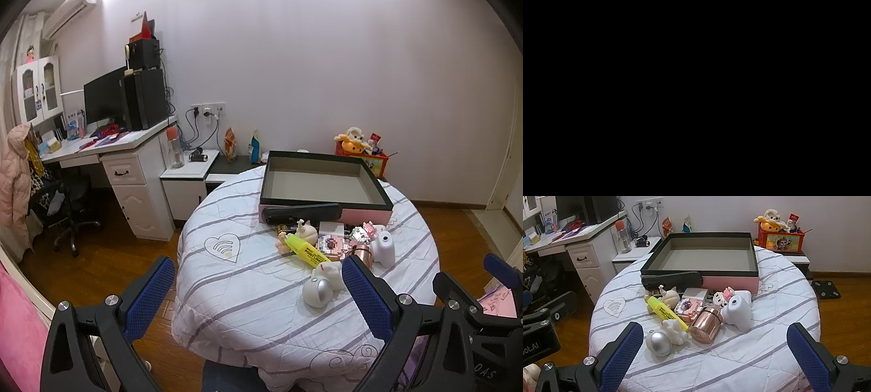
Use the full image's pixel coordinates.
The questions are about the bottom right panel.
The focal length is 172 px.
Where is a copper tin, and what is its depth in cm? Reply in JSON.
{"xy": [706, 328], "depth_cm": 27.4}
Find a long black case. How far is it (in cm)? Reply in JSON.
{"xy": [672, 279], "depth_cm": 37.0}
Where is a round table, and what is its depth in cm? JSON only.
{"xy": [717, 363], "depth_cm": 24.8}
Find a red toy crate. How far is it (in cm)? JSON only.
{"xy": [781, 240], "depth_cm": 114.1}
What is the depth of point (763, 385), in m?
0.212
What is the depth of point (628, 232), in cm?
136.8
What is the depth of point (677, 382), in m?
0.222
